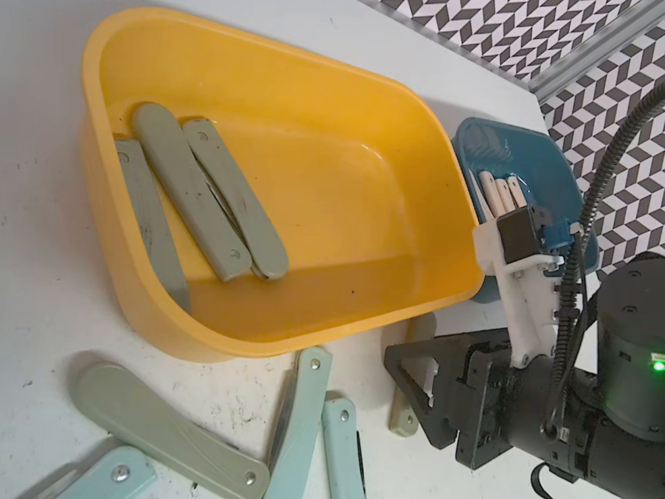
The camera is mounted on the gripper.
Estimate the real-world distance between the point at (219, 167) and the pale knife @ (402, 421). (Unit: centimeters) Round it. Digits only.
20
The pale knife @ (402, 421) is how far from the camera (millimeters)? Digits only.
324
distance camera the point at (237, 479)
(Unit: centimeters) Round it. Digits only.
25
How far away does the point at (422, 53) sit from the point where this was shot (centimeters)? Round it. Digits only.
52
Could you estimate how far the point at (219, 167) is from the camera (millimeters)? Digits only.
304
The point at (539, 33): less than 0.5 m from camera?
No.
